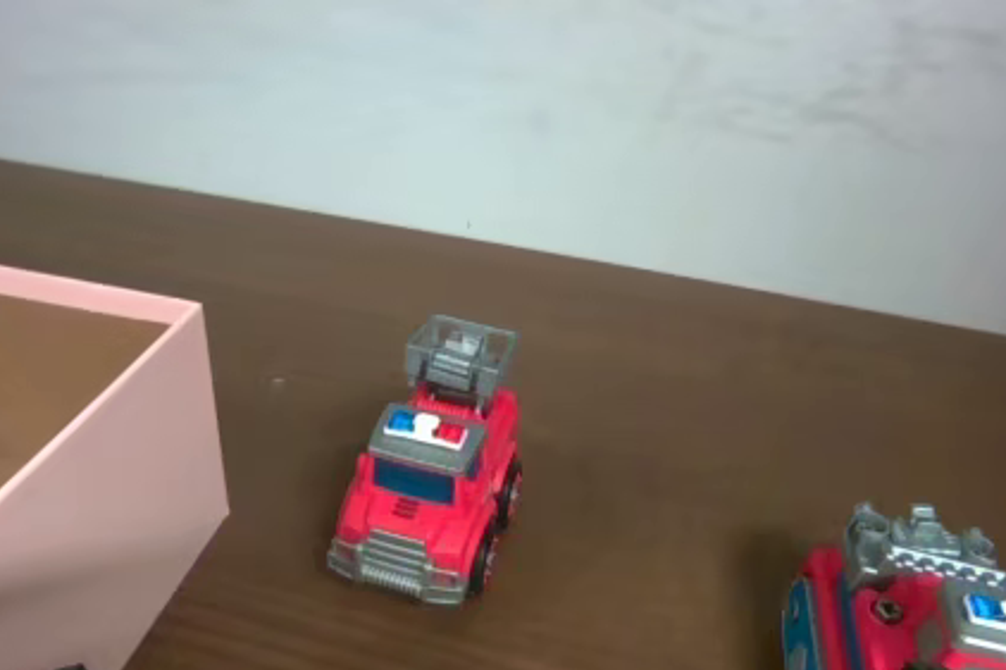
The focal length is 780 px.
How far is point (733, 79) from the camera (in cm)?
52.1
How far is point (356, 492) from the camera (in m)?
0.300
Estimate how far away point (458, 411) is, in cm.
30.7
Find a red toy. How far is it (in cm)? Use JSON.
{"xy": [432, 497], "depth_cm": 29.3}
